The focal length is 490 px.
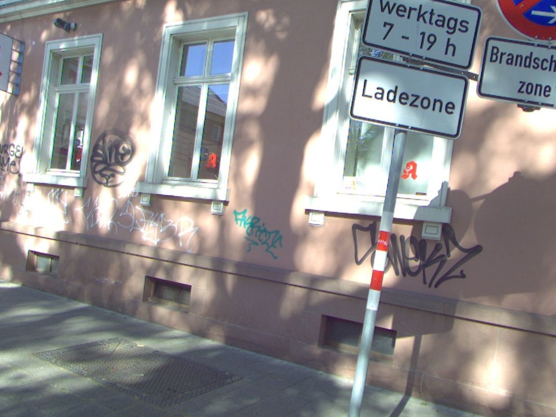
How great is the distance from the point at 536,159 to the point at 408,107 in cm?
215

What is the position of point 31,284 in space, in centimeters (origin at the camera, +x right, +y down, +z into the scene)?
(-366, 110, 731)

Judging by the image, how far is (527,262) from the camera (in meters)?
3.94

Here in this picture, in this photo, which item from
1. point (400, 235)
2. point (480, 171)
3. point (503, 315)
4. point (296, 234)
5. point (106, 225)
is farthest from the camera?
point (106, 225)

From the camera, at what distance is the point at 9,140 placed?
815 centimetres

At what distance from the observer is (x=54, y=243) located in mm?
7143

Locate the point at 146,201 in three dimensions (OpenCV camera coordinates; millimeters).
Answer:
(-1669, -76, 6306)

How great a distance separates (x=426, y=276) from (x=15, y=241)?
6.35 metres

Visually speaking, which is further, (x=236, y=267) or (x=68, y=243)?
(x=68, y=243)

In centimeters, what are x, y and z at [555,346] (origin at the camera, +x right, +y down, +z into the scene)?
(217, 104, 366)

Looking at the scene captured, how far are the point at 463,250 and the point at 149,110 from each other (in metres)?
4.29

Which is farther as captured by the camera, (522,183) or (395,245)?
(395,245)

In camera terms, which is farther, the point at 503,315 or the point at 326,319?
the point at 326,319

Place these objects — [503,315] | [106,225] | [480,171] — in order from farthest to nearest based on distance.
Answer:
[106,225] → [480,171] → [503,315]

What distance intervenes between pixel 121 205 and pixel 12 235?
2.42m

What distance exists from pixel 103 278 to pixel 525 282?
5090 mm

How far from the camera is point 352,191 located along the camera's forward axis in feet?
16.5

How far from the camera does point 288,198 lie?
5201 mm

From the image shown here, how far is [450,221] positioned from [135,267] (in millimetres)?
3916

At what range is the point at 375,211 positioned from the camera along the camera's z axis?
4.60 m

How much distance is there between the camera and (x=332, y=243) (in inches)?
191

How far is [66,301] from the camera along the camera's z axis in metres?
6.65

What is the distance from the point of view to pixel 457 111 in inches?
96.9
